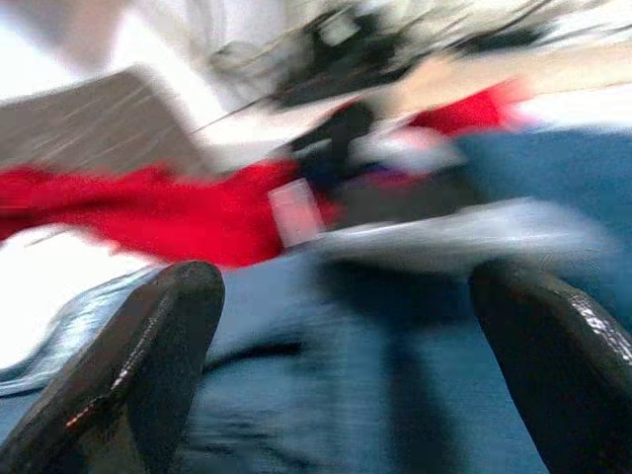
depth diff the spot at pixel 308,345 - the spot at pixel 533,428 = 4.7 cm.
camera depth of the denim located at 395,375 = 11.9 cm.
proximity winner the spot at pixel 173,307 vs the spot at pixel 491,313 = The spot at pixel 173,307.
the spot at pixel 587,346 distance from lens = 6.3 cm.
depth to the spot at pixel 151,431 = 6.6 cm.
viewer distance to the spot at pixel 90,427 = 5.4 cm.
